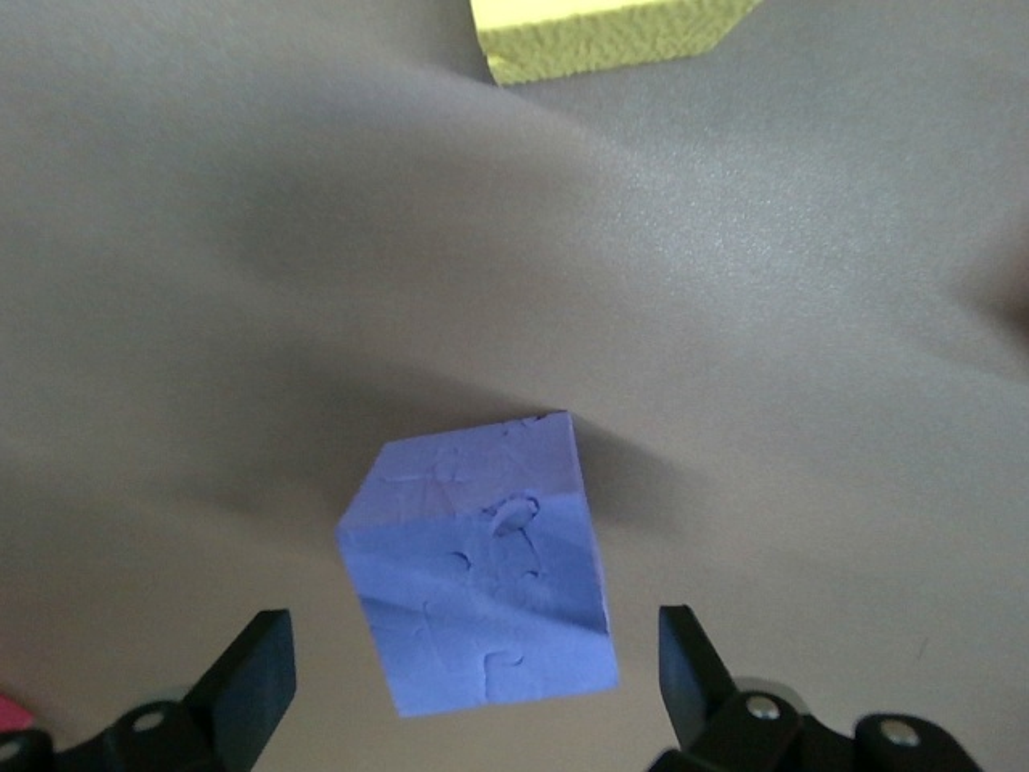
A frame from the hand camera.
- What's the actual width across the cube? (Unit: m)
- 0.061 m
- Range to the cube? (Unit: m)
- 0.153 m
